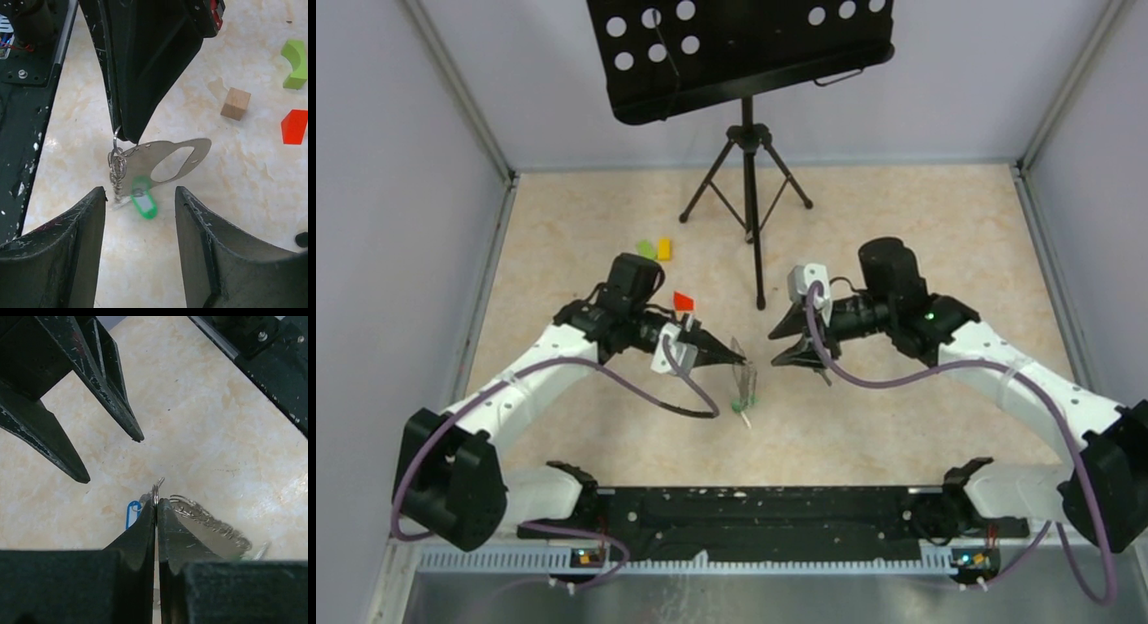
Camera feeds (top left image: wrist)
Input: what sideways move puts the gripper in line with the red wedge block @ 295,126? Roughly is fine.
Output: right 206 mm
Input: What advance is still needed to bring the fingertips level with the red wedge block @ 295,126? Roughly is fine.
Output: approx. 193 mm
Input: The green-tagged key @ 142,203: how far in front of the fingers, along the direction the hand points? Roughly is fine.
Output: approx. 98 mm
